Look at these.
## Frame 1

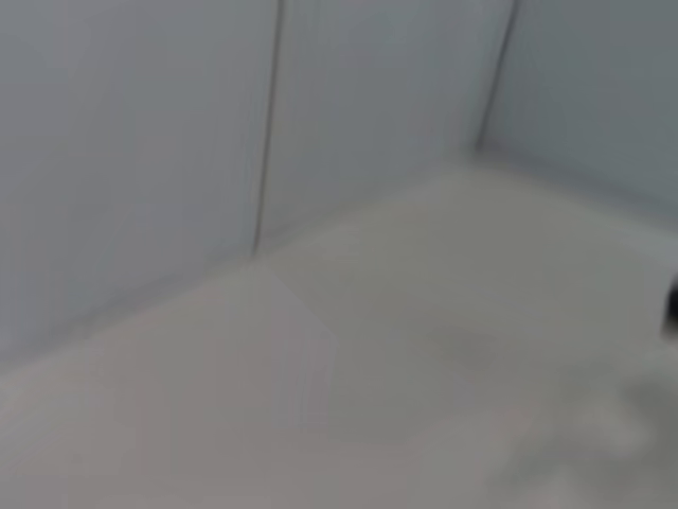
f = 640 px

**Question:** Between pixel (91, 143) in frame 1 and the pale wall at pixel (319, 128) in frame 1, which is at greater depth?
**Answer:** pale wall at pixel (319, 128) in frame 1

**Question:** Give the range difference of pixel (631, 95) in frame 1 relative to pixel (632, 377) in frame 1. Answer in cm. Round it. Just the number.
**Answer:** 23

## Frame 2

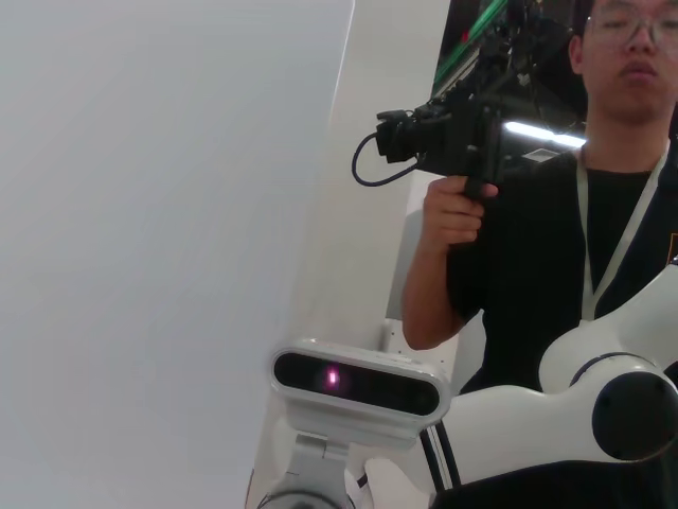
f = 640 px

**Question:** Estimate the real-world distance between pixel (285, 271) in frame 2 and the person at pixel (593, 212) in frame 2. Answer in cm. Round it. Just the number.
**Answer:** 40

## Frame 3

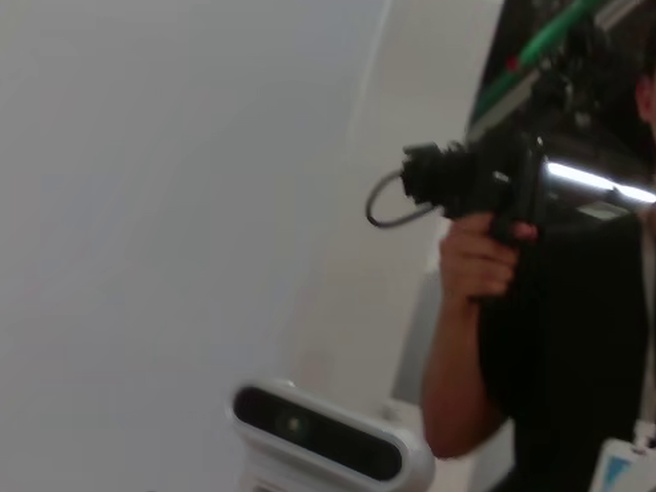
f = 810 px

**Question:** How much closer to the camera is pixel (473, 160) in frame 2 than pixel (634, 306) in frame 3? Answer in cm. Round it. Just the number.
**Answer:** 13

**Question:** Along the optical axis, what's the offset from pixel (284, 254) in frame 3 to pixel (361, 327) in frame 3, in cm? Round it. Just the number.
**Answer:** 93

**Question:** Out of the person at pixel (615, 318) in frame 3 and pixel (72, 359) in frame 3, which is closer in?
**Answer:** pixel (72, 359) in frame 3

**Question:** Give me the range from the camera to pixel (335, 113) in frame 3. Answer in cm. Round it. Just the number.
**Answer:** 73

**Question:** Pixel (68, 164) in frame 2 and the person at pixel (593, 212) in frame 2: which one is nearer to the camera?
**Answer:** pixel (68, 164) in frame 2

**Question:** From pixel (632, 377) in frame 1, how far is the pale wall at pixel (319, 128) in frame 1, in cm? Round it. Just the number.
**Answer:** 26

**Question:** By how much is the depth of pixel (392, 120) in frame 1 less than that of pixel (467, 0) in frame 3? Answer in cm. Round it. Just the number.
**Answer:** 120

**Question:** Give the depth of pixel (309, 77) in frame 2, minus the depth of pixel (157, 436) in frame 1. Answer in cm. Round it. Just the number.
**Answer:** 38

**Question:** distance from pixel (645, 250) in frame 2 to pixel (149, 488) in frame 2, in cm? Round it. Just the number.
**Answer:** 61

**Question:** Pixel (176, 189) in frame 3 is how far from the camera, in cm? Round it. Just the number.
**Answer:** 70

